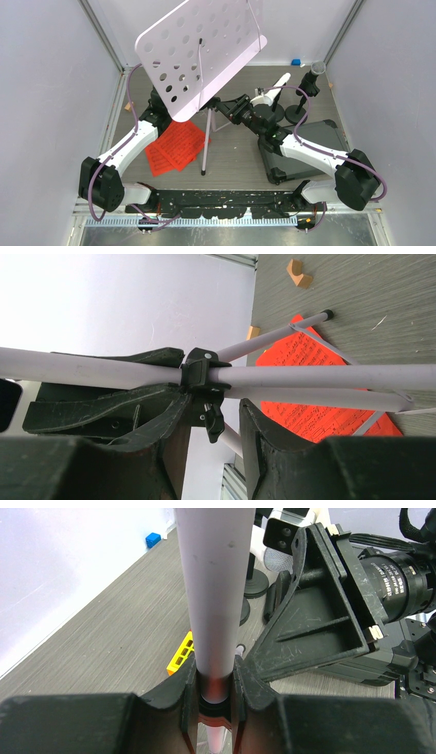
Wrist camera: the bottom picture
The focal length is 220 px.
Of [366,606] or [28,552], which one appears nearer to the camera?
[366,606]

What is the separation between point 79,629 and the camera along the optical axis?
1.658ft

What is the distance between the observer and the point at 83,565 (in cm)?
53.5

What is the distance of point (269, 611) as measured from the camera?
518mm

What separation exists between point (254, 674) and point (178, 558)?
0.624 m

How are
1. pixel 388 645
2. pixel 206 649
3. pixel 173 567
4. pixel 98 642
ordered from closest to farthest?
pixel 206 649
pixel 388 645
pixel 98 642
pixel 173 567

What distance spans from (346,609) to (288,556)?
0.442ft

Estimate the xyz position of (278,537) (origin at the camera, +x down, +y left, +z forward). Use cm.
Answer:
(-9.5, -6.1, 22.4)

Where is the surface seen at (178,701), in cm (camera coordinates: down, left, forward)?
(2.3, 1.3, 7.3)

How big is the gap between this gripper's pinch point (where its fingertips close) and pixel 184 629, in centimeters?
36.7

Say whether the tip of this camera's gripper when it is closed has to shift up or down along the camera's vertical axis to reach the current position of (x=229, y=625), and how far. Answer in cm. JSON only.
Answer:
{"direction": "up", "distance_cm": 2.0}

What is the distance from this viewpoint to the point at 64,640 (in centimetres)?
48.7

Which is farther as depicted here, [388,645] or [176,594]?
[176,594]

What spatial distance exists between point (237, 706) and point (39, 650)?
543 mm

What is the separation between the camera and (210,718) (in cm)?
13.6

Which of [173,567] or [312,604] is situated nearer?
[312,604]

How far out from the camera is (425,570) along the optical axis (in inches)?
6.47

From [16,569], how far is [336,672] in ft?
2.081

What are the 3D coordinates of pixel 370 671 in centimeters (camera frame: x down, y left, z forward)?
(7.1, -26.9, 38.8)

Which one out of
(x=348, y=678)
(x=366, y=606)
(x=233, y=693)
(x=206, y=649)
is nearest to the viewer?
(x=206, y=649)

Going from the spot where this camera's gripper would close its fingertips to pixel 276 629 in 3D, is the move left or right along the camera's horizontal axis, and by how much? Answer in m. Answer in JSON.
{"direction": "right", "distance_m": 0.043}

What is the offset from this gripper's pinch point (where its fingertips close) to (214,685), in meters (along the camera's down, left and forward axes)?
(0.010, -0.001, -0.035)

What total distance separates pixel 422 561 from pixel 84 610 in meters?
0.610

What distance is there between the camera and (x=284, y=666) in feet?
0.474

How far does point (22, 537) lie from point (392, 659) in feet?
2.245

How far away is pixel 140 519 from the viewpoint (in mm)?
660

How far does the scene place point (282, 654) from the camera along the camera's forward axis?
0.147 m
